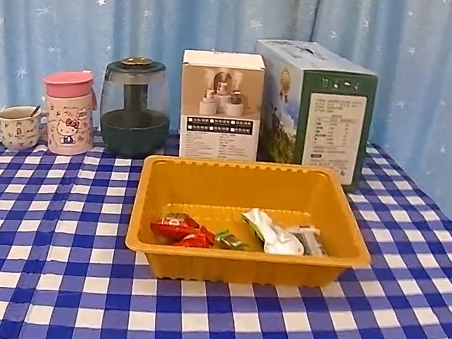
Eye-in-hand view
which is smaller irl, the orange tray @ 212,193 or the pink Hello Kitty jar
The pink Hello Kitty jar.
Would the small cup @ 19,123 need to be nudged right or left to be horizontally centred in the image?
Right.
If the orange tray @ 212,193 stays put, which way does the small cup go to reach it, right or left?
Right.
